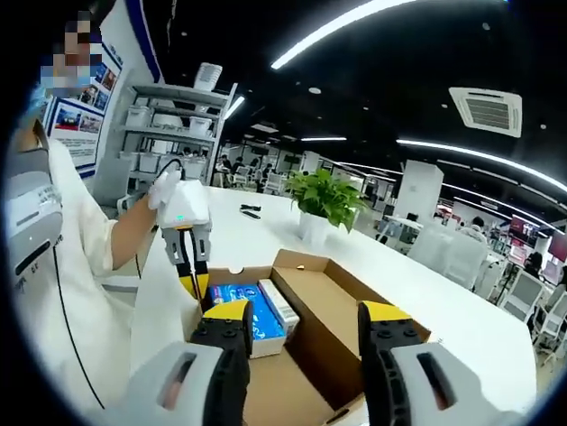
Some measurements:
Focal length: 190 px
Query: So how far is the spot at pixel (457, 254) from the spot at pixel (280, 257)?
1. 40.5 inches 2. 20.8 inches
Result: 1
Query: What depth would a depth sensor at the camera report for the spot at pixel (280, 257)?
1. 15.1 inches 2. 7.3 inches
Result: 1
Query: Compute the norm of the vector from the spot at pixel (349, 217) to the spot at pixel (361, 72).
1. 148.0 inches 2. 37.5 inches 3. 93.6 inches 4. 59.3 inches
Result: 3
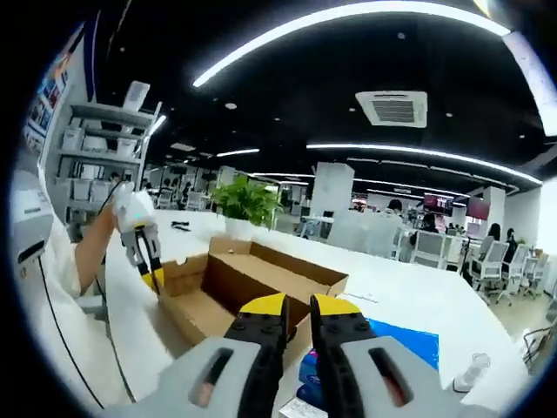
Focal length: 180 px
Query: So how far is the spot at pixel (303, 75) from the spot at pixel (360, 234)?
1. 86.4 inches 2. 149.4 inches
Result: 1
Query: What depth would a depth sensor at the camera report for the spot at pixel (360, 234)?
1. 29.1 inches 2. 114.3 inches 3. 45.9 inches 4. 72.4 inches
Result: 3
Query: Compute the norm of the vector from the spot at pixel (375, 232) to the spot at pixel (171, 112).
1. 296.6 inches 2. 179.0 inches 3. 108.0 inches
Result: 2
